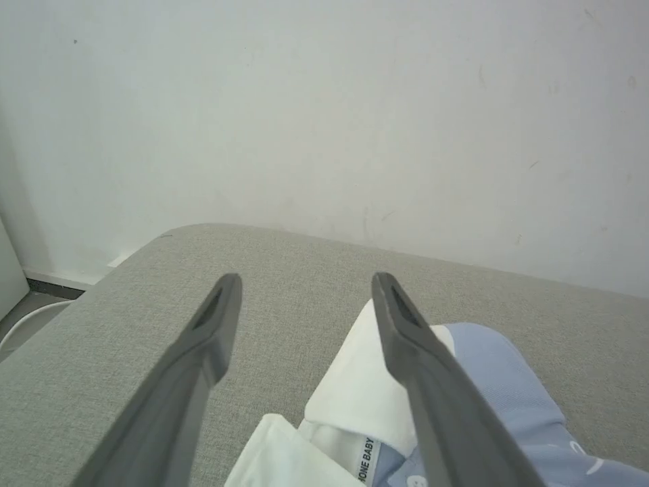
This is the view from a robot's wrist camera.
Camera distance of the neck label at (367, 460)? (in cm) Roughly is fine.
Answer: 19 cm, roughly.
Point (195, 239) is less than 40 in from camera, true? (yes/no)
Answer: yes
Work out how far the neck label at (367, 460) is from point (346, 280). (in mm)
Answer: approx 197 mm
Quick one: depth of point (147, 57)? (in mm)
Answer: The camera is 508 mm from point (147, 57).
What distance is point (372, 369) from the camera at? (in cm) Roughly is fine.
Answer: Point (372, 369) sits about 20 cm away.
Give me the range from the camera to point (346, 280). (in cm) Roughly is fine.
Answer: About 37 cm from the camera.
